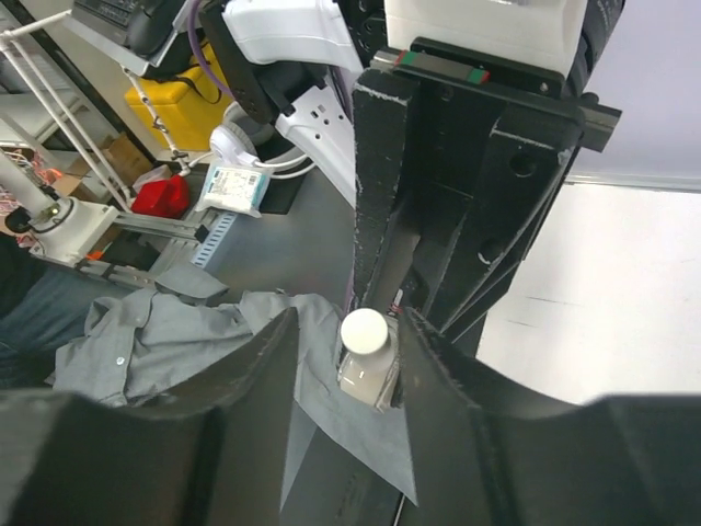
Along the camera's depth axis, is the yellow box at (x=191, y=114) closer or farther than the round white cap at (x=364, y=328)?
farther
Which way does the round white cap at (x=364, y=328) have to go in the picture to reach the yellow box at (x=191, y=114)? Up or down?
up
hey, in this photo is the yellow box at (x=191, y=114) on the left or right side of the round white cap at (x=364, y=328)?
left
